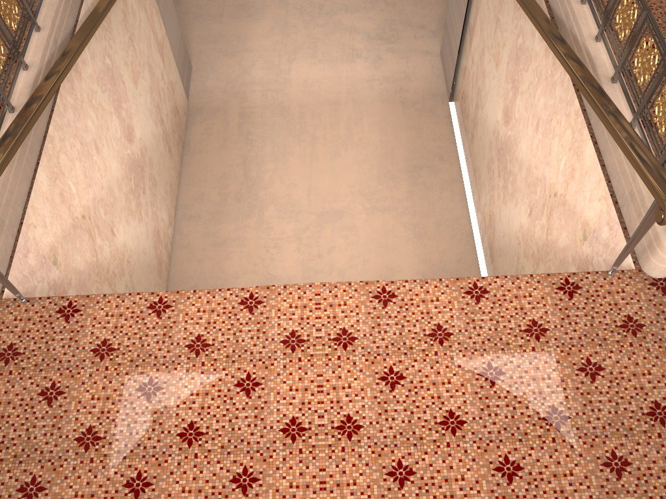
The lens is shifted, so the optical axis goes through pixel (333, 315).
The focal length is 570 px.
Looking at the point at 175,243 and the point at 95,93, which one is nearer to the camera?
the point at 95,93

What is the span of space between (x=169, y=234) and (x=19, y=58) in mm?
3291

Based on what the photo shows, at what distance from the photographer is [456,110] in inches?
329

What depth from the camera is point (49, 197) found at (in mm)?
4266

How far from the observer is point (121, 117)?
5840 millimetres

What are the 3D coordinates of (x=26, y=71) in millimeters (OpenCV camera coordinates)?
(-2264, -1803, 4239)

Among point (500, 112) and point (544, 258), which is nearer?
point (544, 258)

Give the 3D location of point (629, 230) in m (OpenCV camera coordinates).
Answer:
(1.91, -0.55, 3.70)

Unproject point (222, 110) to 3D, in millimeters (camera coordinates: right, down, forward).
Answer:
(-1657, -3058, 8563)

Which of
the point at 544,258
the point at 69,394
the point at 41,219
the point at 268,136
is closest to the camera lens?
the point at 69,394

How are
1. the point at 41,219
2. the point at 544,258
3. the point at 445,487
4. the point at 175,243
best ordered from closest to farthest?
1. the point at 445,487
2. the point at 41,219
3. the point at 544,258
4. the point at 175,243

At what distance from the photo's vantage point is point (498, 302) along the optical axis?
3.50m

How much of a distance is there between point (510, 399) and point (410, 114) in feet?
20.5

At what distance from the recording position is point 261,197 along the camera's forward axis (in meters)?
7.76

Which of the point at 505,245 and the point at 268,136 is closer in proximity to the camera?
the point at 505,245

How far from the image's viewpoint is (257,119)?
846 centimetres

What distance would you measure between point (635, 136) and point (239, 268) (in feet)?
16.2

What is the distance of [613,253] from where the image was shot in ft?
12.6

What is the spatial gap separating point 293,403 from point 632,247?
213cm

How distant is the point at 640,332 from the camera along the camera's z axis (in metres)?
3.37

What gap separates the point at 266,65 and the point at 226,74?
0.65 metres

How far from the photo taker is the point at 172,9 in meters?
8.04

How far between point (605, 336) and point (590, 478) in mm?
856
